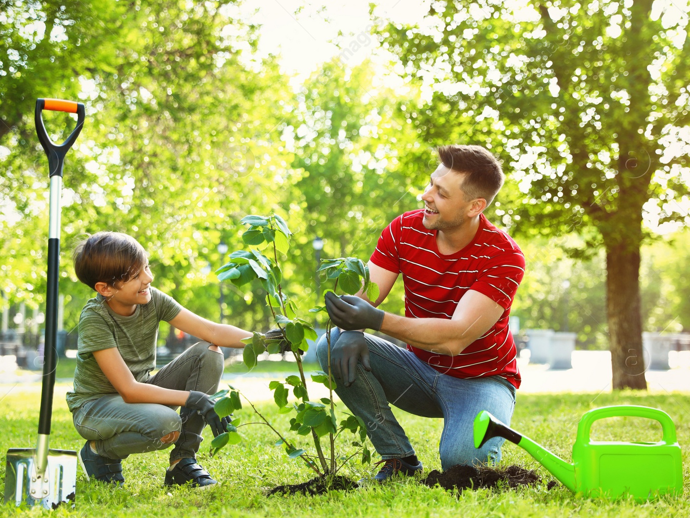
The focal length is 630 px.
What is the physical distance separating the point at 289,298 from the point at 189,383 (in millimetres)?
845

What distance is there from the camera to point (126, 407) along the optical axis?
9.18 feet

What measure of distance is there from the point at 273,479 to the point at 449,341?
104 cm

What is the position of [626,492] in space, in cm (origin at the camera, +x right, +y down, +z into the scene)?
(107, 88, 239)

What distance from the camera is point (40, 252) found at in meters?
10.8

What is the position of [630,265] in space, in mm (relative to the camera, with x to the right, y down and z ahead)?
(3998, 97, 8851)

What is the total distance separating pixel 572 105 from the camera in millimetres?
7261

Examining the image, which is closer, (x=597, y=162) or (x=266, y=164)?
(x=597, y=162)

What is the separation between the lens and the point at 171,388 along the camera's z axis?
123 inches

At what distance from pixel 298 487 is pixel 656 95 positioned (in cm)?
694

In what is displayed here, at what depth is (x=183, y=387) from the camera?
3118 mm

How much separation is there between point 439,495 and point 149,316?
1621 mm

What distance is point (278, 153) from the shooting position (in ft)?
42.0

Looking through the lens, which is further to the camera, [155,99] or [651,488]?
[155,99]

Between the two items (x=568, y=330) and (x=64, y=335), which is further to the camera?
(x=568, y=330)

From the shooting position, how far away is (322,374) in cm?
264

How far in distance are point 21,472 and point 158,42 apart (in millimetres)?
8456

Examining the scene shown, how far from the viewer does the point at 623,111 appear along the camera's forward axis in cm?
690

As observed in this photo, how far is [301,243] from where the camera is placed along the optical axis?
20.8 meters

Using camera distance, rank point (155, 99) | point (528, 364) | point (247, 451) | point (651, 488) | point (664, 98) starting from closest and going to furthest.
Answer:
1. point (651, 488)
2. point (247, 451)
3. point (664, 98)
4. point (155, 99)
5. point (528, 364)

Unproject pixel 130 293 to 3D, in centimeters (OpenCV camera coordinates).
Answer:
(-98, 16, 287)

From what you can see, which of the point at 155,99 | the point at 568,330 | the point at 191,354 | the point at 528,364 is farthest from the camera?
the point at 568,330

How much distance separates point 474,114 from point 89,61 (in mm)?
4869
